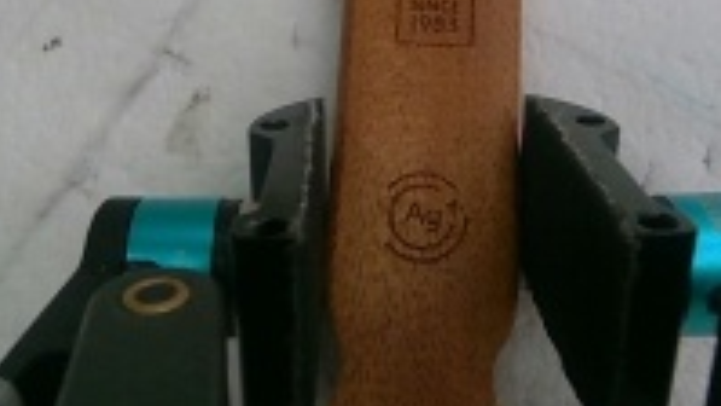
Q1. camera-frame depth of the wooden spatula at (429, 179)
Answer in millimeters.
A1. 88mm or so.

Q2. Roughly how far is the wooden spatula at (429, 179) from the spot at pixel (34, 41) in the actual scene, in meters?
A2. Close to 0.07m.

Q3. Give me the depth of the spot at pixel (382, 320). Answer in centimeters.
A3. Somewhere near 8cm.

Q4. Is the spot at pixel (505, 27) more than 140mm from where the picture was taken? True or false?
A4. false

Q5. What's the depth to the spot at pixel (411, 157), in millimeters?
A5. It's roughly 88mm from the lens.

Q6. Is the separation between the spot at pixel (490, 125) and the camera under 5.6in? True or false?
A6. true

